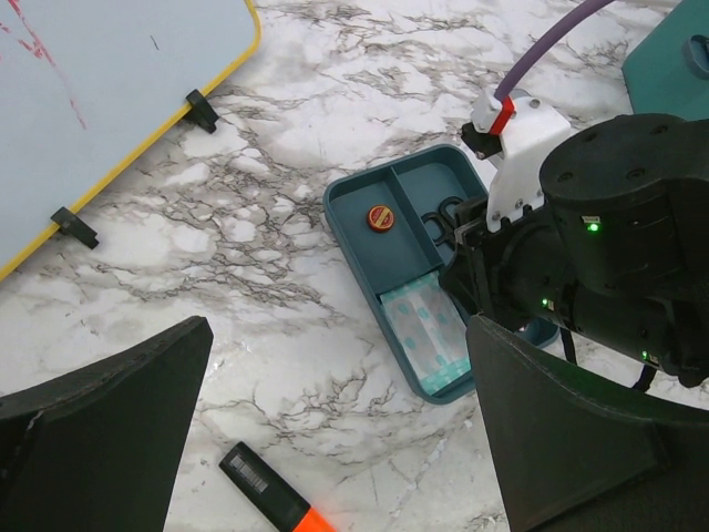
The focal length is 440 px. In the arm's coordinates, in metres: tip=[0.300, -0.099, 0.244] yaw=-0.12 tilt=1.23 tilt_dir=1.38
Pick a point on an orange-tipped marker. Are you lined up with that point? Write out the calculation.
Orange-tipped marker: at (289, 512)
Spot straight below the gripper: (296, 387)
Error right in the image ≈ -0.001 m
Error up in the image ≈ -0.091 m
Image right, in the arm's axes = (cos(yaw), sin(yaw)) = (cos(-0.12), sin(-0.12)) = (0.993, -0.120)
Image up, in the arm's axes = (-sin(yaw), cos(yaw)) = (0.120, 0.993)
Move = error right * image right + error up * image up = -0.001 * (0.993, -0.120) + (-0.091) * (0.120, 0.993) = (-0.012, -0.090) m
Goal = tip + move = (0.300, -0.099) + (-0.012, -0.090) = (0.288, -0.189) m
Distance to move = sqrt((-0.012)^2 + (-0.090)^2) = 0.091 m
Lined up (within 0.02 m)? 0.091 >= 0.02, so no
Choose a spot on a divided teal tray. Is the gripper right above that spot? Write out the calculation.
Divided teal tray: at (412, 185)
Spot straight below the gripper: (296, 387)
Error right in the image ≈ 0.108 m
Error up in the image ≈ 0.198 m
Image right, in the arm's axes = (cos(yaw), sin(yaw)) = (cos(-0.12), sin(-0.12)) = (0.993, -0.120)
Image up, in the arm's axes = (-sin(yaw), cos(yaw)) = (0.120, 0.993)
Move = error right * image right + error up * image up = 0.108 * (0.993, -0.120) + 0.198 * (0.120, 0.993) = (0.131, 0.184) m
Goal = tip + move = (0.300, -0.099) + (0.131, 0.184) = (0.431, 0.085) m
Distance to move = sqrt(0.131^2 + 0.184^2) = 0.226 m
Lined up (within 0.02 m)? 0.226 >= 0.02, so no
